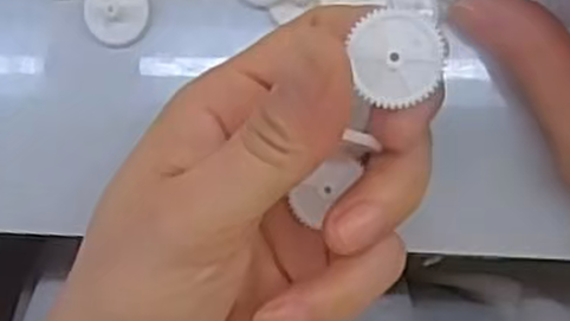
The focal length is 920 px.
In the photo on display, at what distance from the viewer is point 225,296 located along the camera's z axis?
0.220m

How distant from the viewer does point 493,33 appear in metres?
0.265

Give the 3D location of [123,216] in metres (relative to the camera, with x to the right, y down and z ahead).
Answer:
(-0.039, 0.014, 0.222)

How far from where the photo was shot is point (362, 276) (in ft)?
0.748

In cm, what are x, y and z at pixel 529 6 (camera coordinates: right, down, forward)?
(6.7, -4.3, 26.3)

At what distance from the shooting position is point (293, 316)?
22.2 cm

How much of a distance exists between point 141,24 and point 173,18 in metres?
0.010

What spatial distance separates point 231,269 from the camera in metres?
0.217

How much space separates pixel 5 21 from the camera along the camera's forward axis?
0.953 feet

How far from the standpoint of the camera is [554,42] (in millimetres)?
257

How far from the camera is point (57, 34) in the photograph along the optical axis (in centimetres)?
28.8

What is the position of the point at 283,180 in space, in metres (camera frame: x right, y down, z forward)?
(-0.001, 0.005, 0.207)

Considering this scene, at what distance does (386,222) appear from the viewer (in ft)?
0.739
